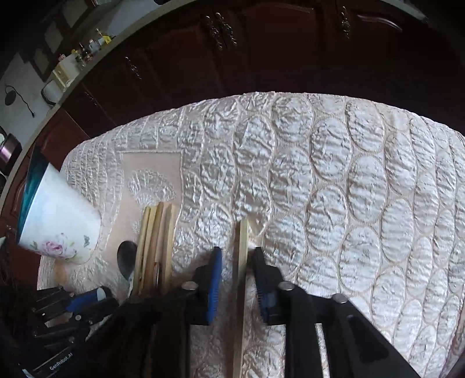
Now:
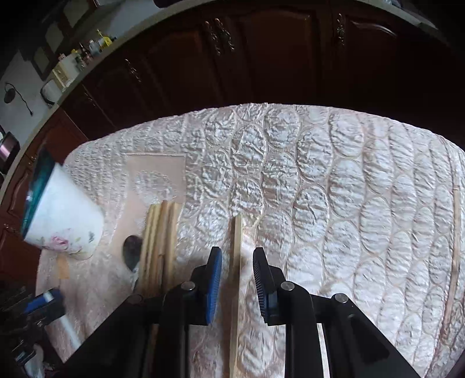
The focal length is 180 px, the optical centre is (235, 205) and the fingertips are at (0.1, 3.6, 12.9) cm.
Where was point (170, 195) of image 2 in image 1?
[166, 196]
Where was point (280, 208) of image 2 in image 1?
[291, 212]
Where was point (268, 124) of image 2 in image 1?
[277, 114]
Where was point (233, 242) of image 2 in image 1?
[237, 251]
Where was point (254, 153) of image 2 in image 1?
[260, 148]
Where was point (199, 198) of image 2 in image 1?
[198, 199]
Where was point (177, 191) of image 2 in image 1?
[174, 192]
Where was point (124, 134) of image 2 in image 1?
[119, 131]
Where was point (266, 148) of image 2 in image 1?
[274, 142]
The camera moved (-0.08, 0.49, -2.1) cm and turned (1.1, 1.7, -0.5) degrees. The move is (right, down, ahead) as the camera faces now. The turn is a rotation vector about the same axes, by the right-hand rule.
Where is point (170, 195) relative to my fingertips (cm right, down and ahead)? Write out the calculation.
Match in image 1: (166, 196)
Lens distortion: small
Corrected for the turn = (166, 196) rotated by (-1.1, -1.7, 0.5) degrees = (160, 199)
Shift in x = 160 - 170 = -10 px
Pixels from centre = 160 - 235 = -75 px
Depth = (focal length * move right - pixels from centre * move ahead) / shift = (180 * (-0.08) - (-75) * (-2.1)) / (-10) = (-14.4 - 157.5) / (-10) = -171.9 / (-10) = 17.2 cm
Right of the camera ~ -6.6 cm
Down from the camera ~ -1.0 cm
From the fingertips = (right, down, depth) - fingertips = (-6.6, -1.0, 17.2) - (0.1, 3.6, 12.9) = (-6.7, -4.6, 4.3) cm
Between the fingers? no
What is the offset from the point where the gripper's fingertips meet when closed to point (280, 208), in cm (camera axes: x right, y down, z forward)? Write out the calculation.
Match in image 1: (291, 212)
Lens distortion: small
Corrected for the turn = (291, 212) rotated by (-1.1, -1.7, 0.5) degrees = (285, 216)
Shift in y = 216 - 208 = 8 px, too small to triangulate
Depth by eye ~ 14.1 cm
Right of the camera = (x - centre x) * depth / focal length = (280 - 235) * 14.1 / 180 = 3.5 cm
Down from the camera = (y - centre y) * depth / focal length = (208 - 205) * 14.1 / 180 = 0.2 cm
From the fingertips = (right, down, depth) - fingertips = (3.5, 0.2, 14.1) - (0.1, 3.6, 12.9) = (3.4, -3.4, 1.2) cm
Between the fingers? no
